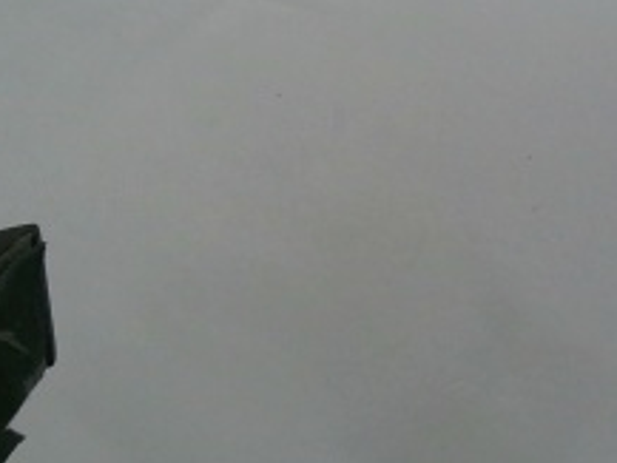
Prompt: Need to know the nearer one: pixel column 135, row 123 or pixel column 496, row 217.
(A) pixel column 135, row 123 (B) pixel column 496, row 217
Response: (B)

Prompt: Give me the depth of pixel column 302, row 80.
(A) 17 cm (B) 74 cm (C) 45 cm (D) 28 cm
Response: (D)

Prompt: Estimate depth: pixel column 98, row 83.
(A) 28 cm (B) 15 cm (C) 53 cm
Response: (A)

